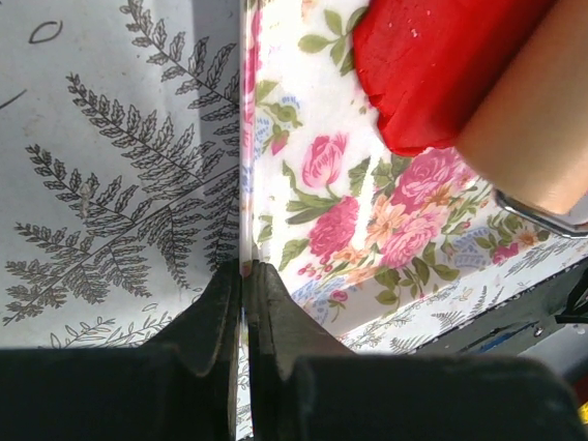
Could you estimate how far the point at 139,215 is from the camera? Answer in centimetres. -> Somewhere near 11.7 centimetres.
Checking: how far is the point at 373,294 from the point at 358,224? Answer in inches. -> I get 2.0 inches.
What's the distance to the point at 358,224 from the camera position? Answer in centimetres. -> That's 17.1 centimetres.
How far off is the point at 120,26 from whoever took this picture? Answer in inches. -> It's 3.4 inches away.
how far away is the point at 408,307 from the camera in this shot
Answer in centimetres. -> I'd estimate 24.9 centimetres.
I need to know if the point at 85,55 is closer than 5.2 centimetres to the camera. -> no
